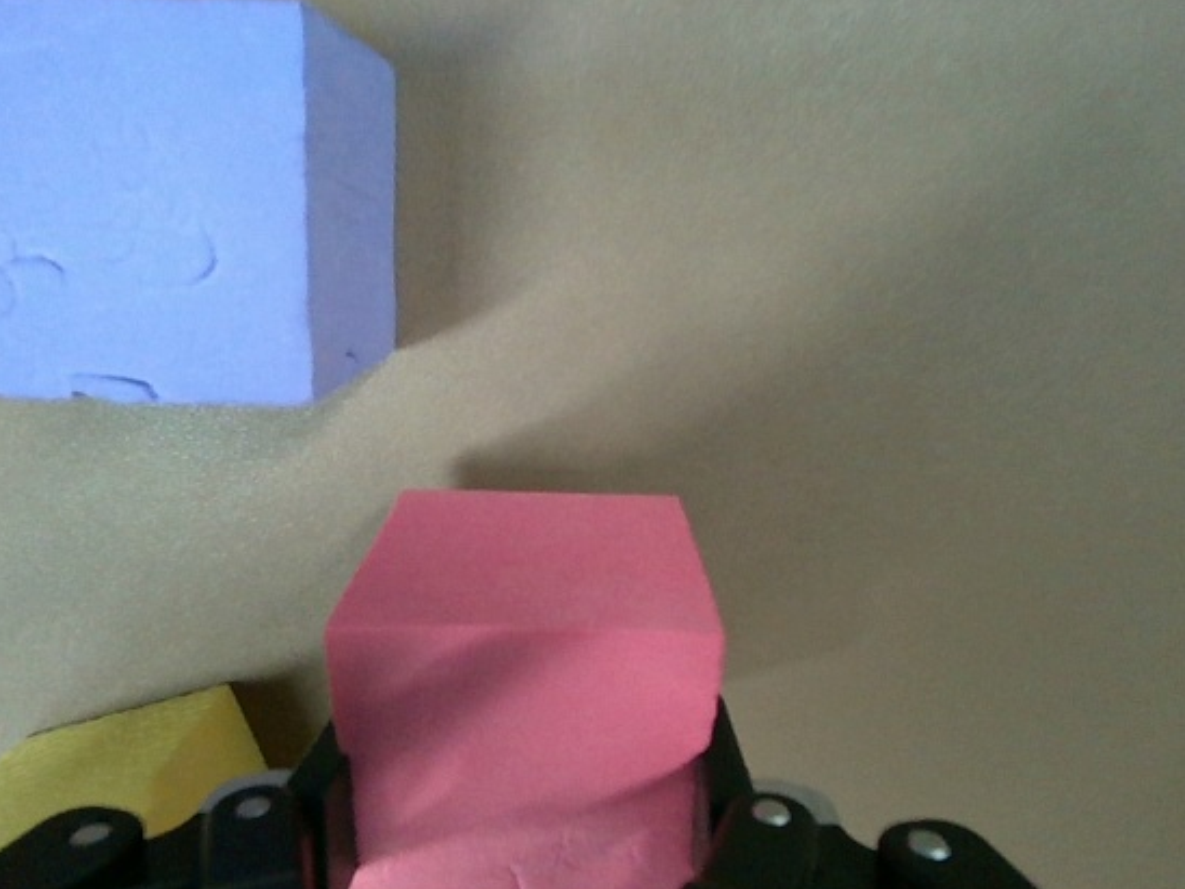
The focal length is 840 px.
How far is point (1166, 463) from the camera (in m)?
0.195
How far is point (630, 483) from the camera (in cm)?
19.7
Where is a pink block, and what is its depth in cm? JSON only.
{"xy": [524, 643], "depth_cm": 12.4}
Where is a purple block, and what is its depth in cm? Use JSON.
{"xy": [158, 221], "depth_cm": 12.6}
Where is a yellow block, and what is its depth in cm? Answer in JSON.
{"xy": [150, 762], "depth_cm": 18.2}
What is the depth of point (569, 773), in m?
0.131
